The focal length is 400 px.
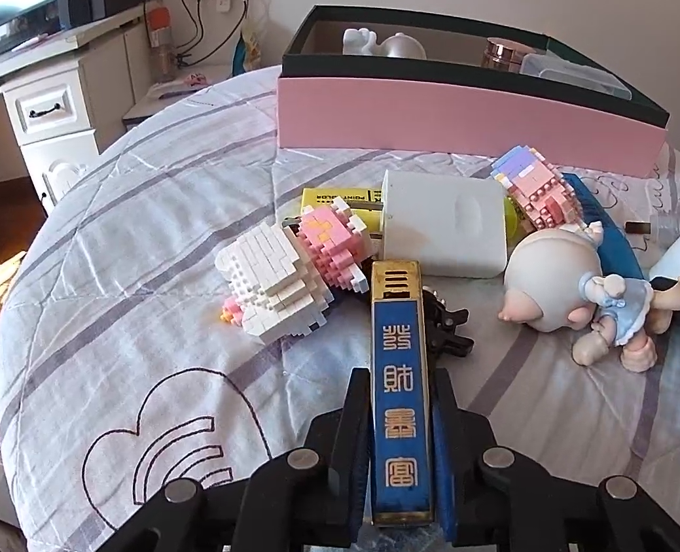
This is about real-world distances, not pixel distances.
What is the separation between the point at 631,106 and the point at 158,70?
4.455 ft

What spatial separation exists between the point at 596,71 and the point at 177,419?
0.340 meters

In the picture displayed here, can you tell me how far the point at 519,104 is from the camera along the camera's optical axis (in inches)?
8.59

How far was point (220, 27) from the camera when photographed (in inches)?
45.19

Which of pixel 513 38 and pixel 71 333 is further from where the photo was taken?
pixel 513 38

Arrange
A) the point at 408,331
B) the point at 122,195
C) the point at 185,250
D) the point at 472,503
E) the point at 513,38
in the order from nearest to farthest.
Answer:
the point at 472,503 < the point at 408,331 < the point at 185,250 < the point at 122,195 < the point at 513,38

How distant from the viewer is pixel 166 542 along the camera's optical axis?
0.176 ft

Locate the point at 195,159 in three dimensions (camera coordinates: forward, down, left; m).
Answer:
(0.226, -0.069, 0.089)

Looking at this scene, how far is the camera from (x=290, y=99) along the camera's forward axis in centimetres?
22.1

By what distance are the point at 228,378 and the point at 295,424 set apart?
27mm

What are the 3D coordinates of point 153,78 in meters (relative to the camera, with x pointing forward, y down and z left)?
(1.136, -0.653, 0.648)

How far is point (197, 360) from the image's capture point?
13.0cm

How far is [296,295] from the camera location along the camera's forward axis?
0.128 meters

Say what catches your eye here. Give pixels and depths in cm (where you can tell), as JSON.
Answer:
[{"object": "yellow box", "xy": [328, 194]}, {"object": "baby doll", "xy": [574, 297], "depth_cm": 12.5}, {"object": "white charger block", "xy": [443, 226], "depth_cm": 15.1}]

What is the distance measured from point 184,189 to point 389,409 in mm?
163

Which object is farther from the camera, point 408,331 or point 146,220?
point 146,220

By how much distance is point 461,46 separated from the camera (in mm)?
392

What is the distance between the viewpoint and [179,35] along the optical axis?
3.767 feet
